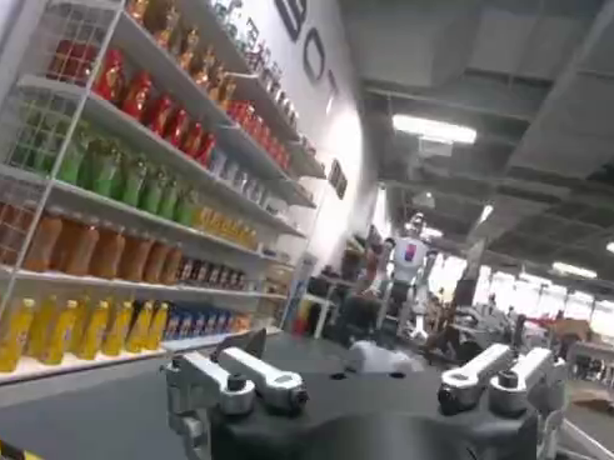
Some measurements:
For this image, determine the depth of the surface at (387,84). (Unit: cm) Just the number.
523
Can you measure the surface at (94,175) to the surface at (384,66) in cm? Just the number.
393
Please tell me the depth of the surface at (98,28) as seen from the camera. (Unit: cm) Just the number.
140
What's the camera depth reading for the surface at (94,175) in cm? Just the number.
146
What distance is the surface at (404,73) from the camera at in cm? Just the number.
459
